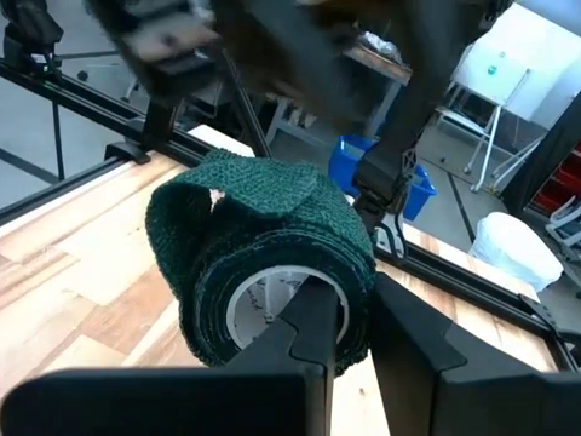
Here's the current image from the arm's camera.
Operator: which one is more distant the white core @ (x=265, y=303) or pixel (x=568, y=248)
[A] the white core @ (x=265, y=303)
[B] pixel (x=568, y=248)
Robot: [B]
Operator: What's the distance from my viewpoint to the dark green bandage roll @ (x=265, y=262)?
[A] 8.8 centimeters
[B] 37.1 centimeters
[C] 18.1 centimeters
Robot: [A]
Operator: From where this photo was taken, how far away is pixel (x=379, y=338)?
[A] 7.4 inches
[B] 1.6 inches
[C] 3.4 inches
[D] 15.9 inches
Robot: [C]
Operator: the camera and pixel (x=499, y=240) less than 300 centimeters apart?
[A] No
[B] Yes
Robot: [B]
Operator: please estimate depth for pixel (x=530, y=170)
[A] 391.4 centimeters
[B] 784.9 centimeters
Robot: [A]
